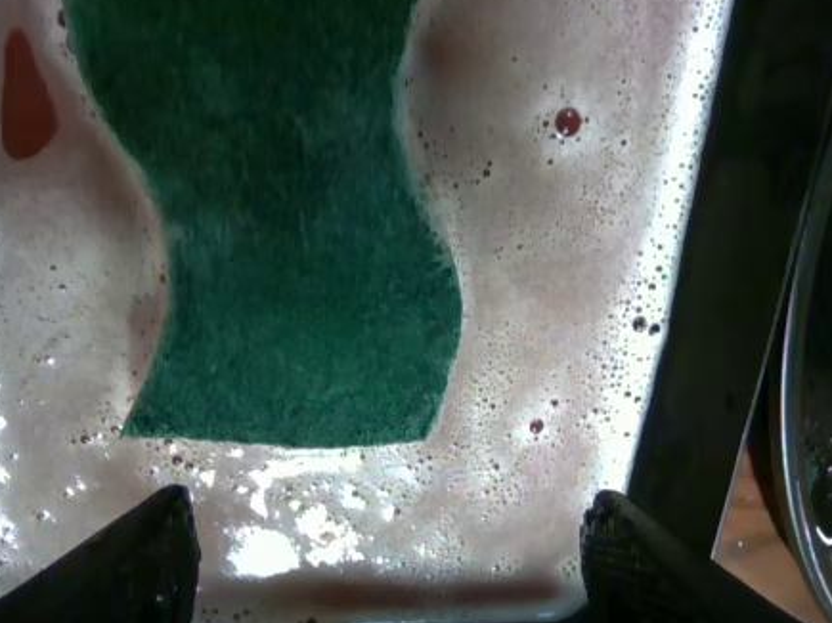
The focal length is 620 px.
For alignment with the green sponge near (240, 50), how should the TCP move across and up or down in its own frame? 30 mm to the left, 62 mm up.
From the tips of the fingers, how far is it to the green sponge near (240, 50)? Roughly 97 mm.
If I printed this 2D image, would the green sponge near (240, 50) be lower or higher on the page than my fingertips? Higher.
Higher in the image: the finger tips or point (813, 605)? The finger tips.
